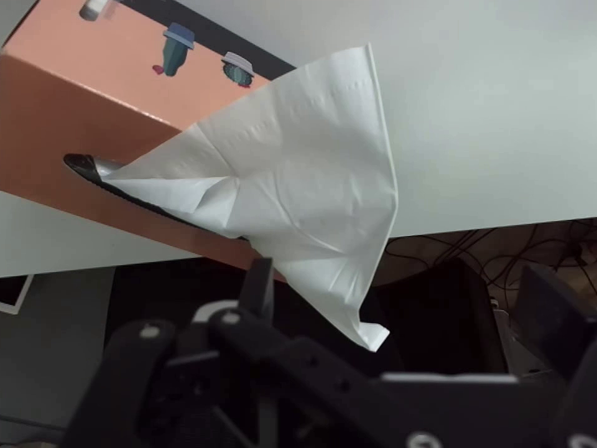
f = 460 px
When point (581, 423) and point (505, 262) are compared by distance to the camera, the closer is point (581, 423).
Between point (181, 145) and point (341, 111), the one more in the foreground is point (341, 111).
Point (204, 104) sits 0.280 m from the camera.
